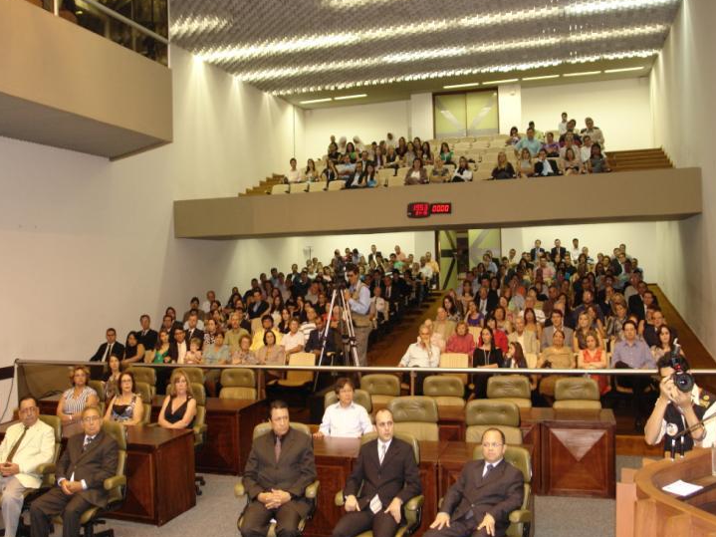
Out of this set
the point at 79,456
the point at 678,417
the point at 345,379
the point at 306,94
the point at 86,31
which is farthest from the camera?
the point at 306,94

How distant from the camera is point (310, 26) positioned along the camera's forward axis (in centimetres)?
1349

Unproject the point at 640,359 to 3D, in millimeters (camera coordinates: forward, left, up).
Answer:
(8072, -3066, -984)

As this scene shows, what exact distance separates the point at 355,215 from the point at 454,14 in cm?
396

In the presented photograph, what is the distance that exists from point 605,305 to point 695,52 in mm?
4163

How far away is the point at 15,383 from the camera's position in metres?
9.89

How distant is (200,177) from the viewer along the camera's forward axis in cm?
1518

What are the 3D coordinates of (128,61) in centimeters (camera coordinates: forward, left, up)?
(968, 301, 272)

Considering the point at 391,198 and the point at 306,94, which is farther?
the point at 306,94

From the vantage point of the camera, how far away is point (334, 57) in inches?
611

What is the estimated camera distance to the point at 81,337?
37.0 feet

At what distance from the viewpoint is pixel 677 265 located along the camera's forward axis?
49.4ft

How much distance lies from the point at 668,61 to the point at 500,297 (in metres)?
6.76

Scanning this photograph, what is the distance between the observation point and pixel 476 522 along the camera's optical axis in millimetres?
4654

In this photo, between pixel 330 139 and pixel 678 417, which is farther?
pixel 330 139

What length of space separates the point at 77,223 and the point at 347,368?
5720mm

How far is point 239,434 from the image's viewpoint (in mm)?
7504

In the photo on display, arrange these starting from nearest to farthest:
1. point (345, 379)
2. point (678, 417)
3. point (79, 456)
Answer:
point (678, 417) < point (79, 456) < point (345, 379)

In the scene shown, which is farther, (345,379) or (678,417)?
(345,379)

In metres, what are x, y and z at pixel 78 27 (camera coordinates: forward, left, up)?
(8.79, 3.34, 2.88)

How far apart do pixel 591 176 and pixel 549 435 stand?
6.69 meters

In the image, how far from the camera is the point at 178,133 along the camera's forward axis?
1436 centimetres

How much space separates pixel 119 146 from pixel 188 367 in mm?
4170
